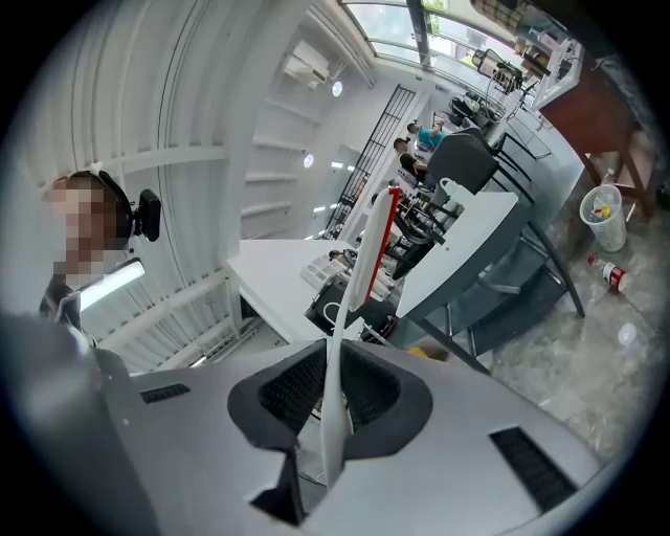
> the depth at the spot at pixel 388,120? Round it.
449 cm.
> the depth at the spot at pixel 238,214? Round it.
176 cm.
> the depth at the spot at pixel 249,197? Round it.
546 cm.
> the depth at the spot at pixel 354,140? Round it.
542 cm.
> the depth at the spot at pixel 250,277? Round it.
203 cm.
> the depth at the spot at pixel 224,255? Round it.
204 cm.
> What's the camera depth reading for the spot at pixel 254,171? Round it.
492 cm.
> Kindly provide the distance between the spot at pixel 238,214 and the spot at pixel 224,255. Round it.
70 cm.
